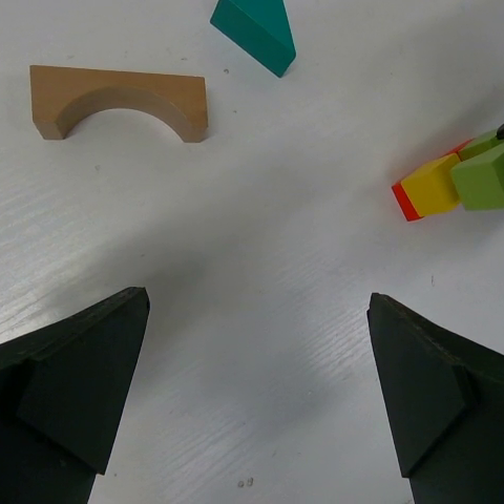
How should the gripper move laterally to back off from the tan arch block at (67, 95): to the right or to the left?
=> Right.
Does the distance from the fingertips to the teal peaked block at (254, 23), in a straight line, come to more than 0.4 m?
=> No.
